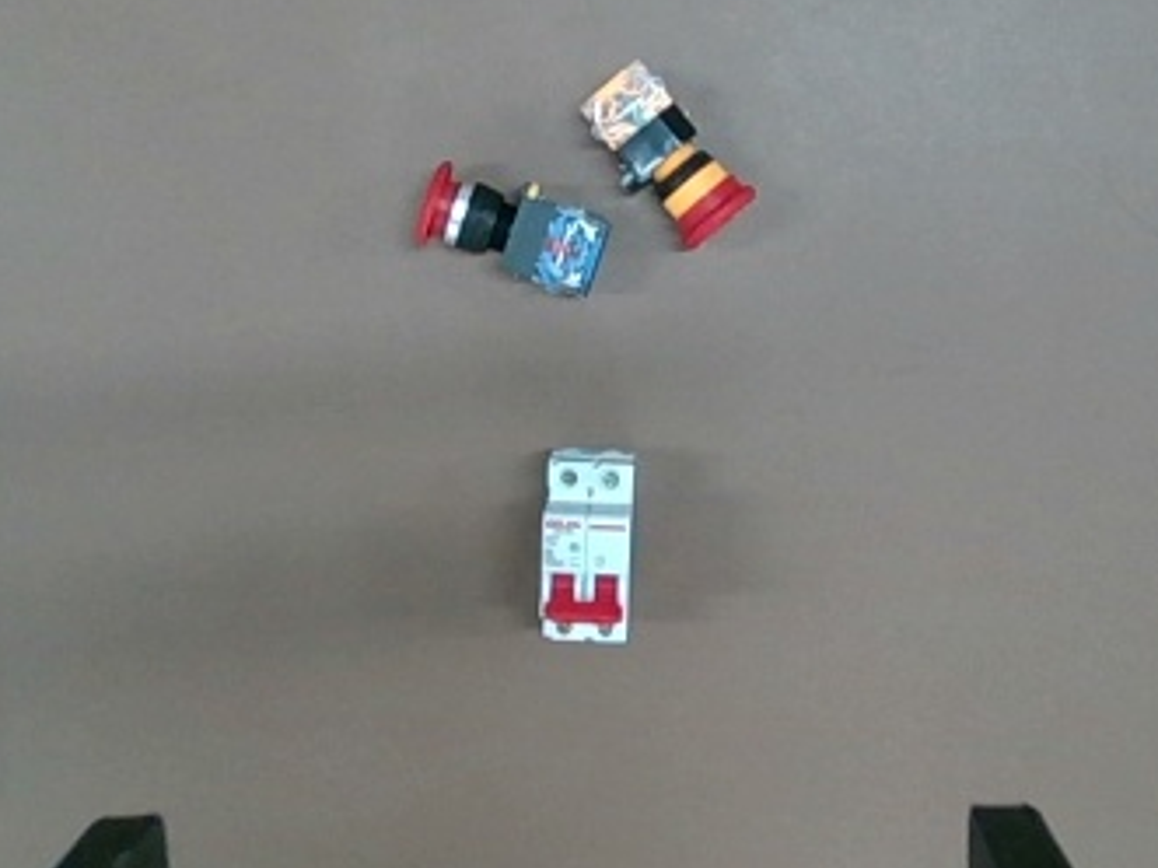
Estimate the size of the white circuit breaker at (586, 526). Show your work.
Real size ≈ 7.7 cm
Edges: (583, 643), (589, 454)
Apparent size = sqrt((589 - 583)^2 + (643 - 454)^2) = 189 px
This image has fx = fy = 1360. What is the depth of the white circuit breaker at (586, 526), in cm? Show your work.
Distance from the camera = focal length * real size / apparent size = 1360 * 7.7 / 189 = 55.4 cm
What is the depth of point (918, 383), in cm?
60.1
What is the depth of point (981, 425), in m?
0.603
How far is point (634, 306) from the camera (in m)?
0.597
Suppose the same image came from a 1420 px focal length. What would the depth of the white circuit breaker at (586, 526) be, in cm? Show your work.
Distance from the camera = focal length * real size / apparent size = 1420 * 7.7 / 189 = 57.9 cm
